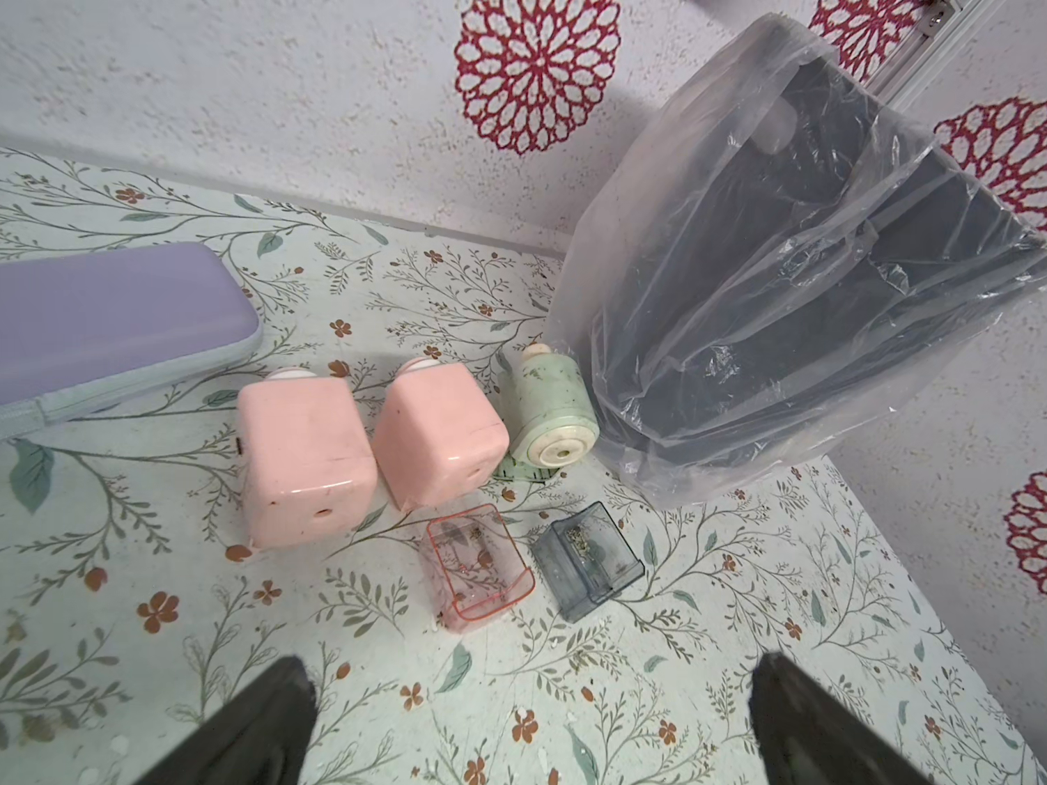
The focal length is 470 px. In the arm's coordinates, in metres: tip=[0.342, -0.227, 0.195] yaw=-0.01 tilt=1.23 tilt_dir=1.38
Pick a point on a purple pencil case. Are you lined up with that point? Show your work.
Purple pencil case: at (35, 340)
Where the gripper would land if lowered vertically: (370, 777)
Error right in the image ~ -0.197 m
Error up in the image ~ 0.146 m
Image right, in the arm's axes = (cos(yaw), sin(yaw)) = (cos(-0.01), sin(-0.01)) = (1.000, -0.010)
Image up, in the arm's axes = (-sin(yaw), cos(yaw)) = (0.010, 1.000)
Move = error right * image right + error up * image up = -0.197 * (1.000, -0.010) + 0.146 * (0.010, 1.000) = (-0.196, 0.148) m
Target = tip + move = (0.342, -0.227) + (-0.196, 0.148) = (0.146, -0.079) m
Length of the move = sqrt((-0.196)**2 + 0.148**2) = 0.246 m
Lined up (within 0.02 m)? 0.246 >= 0.02, so no
